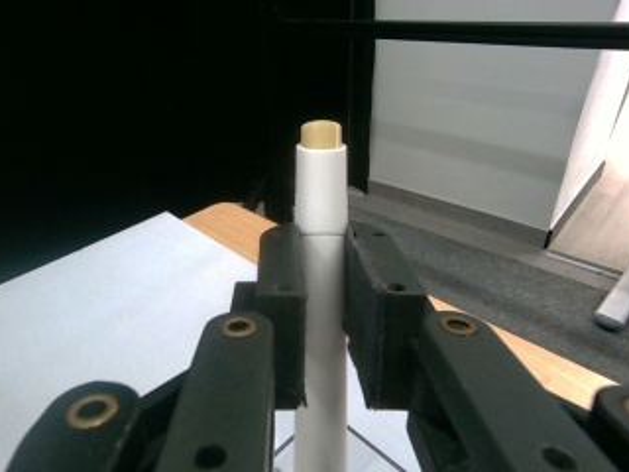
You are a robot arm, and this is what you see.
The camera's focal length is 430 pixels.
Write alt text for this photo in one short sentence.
A black robotic gripper holds a white stick-like object upright over a table.

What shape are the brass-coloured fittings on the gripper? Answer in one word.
Round

Tell me how far into the scene the white stick at (321, 295) sits, measured from the camera. Use metres. A rough figure will do. Use a full sentence.
Measured from the camera, the white stick at (321, 295) is 0.10m away.

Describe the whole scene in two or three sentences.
A black two-jawed gripper holds an upright white cylindrical object with a tan tip. Behind it is a wooden surface partly covered by a large white sheet. In the background there are a dark area on the left, a grey floor and a pale wall.

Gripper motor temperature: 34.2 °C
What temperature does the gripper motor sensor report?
34.2 °C

Distance from pixel (81, 166) to the white stick at (321, 295), in metres? A rough figure will do. Use a full sentence.
The direct distance between the white stick at (321, 295) and pixel (81, 166) works out to 0.96m.

